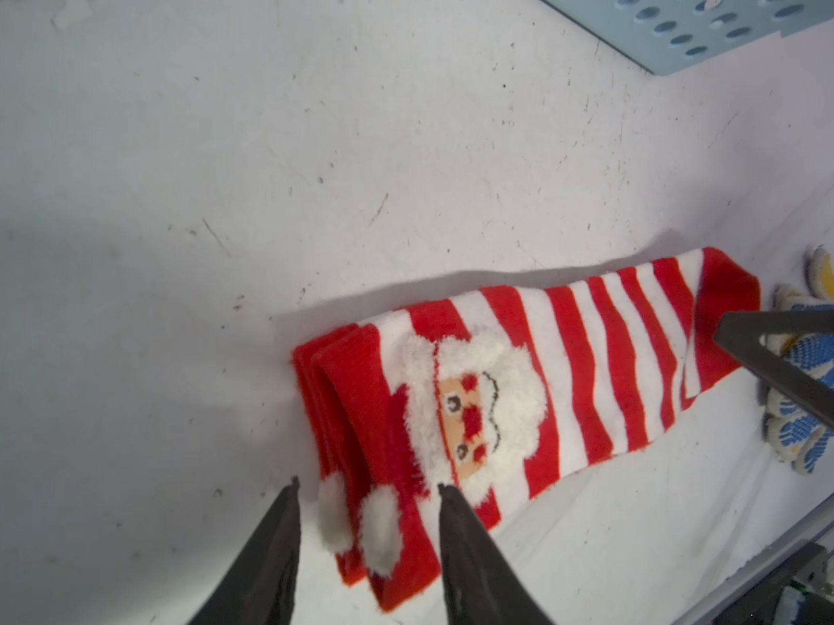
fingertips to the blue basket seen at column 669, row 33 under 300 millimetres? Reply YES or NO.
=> YES.
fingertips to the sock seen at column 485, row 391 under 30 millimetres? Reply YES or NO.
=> NO.
